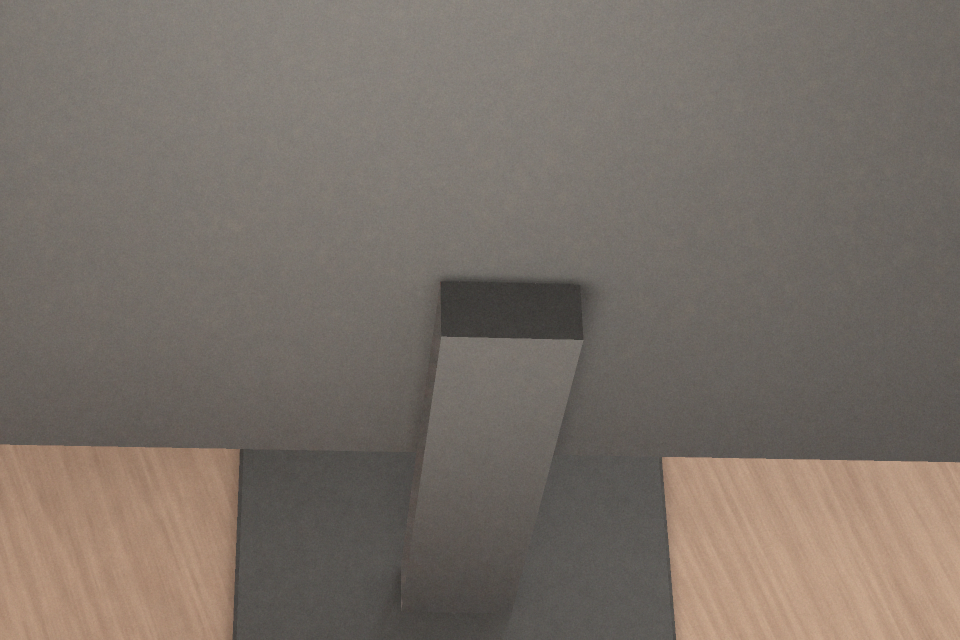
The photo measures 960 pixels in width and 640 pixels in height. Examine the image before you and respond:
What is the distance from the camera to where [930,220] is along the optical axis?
0.776 meters

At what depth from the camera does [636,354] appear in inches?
33.78

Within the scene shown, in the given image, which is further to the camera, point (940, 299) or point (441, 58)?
point (940, 299)

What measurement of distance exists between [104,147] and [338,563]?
1.189 feet

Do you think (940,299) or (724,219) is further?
(940,299)

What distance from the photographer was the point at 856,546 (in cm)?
107.2

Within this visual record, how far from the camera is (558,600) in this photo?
3.380 ft

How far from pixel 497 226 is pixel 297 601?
316mm

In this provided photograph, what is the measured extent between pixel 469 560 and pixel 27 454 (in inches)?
9.75

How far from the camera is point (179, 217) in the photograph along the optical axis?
0.761 m

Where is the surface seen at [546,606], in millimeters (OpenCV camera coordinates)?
(33, 143, 1028)

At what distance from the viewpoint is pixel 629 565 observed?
1.044 metres

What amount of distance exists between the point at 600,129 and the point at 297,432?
0.254 meters

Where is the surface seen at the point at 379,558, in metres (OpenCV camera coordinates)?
(-0.050, 0.120, 1.033)

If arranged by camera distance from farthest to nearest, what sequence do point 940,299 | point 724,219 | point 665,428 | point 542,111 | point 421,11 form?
point 665,428 > point 940,299 > point 724,219 > point 542,111 > point 421,11

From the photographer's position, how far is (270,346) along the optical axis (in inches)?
33.25

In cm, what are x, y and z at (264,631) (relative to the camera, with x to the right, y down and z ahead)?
(-10.6, 15.3, 100.8)

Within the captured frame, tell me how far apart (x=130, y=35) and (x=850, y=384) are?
14.49 inches

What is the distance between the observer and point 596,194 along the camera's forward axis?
75.5 centimetres

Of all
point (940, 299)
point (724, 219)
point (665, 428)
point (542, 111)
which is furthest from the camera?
point (665, 428)

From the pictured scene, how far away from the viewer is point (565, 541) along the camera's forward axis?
104.7 cm

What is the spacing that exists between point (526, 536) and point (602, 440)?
0.061 m
